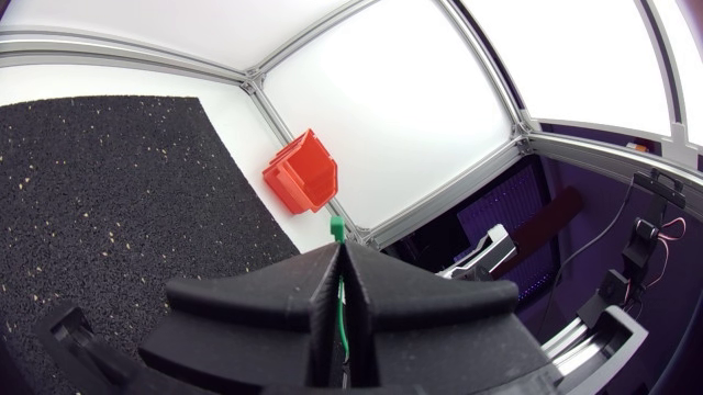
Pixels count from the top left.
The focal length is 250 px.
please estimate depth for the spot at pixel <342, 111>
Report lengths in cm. 80.8
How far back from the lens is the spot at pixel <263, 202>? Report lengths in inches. 20.2
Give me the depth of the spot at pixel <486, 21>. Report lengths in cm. 59.7
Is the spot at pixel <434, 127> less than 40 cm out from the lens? no
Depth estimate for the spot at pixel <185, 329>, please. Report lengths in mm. 33
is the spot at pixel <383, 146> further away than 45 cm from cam yes
